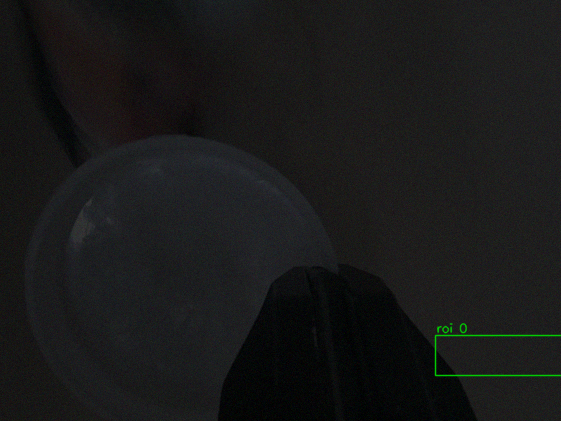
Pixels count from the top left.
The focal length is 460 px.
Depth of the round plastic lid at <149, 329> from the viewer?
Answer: 0.115 meters
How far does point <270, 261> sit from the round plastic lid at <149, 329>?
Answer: 0.036 meters
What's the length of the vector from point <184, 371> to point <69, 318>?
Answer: 0.032 meters
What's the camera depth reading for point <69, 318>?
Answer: 0.111 meters
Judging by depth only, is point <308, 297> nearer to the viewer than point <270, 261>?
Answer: yes
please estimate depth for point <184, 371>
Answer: 0.114 meters
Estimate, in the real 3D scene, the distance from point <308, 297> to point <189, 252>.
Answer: 0.051 meters
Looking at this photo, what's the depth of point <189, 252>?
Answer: 0.117 meters
